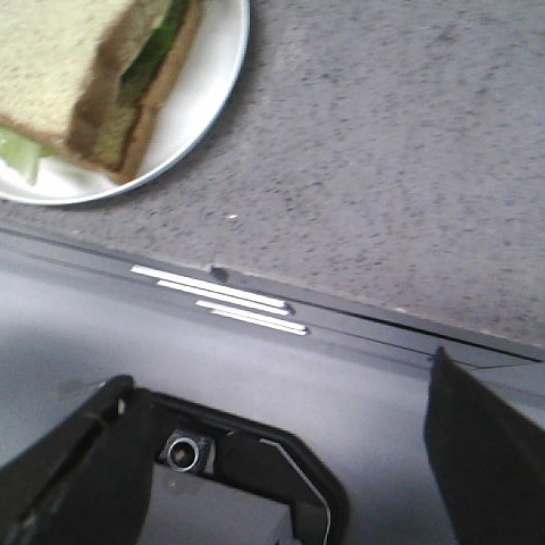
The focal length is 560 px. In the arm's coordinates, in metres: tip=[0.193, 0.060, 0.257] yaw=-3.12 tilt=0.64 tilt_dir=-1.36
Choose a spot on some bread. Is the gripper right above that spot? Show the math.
Bread: pixel (32, 67)
Where the gripper would land: (360, 414)
Offset right in the picture ≈ -0.117 m
Offset up in the picture ≈ 0.146 m
Picture right, in the arm's axes = (cos(yaw), sin(yaw)) = (cos(-3.12), sin(-3.12)) = (-1.000, -0.022)
Picture up, in the arm's axes = (-sin(yaw), cos(yaw)) = (0.022, -1.000)
Move = offset right × picture right + offset up × picture up = -0.117 × (-1.000, -0.022) + 0.146 × (0.022, -1.000) = (0.120, -0.143) m
New position = tip + move = (0.193, 0.060) + (0.120, -0.143) = (0.313, -0.083) m
Length of the move = √(0.120² + (-0.143)²) = 0.187 m
Lined up (within 0.02 m)? 0.187 ≥ 0.02, so no
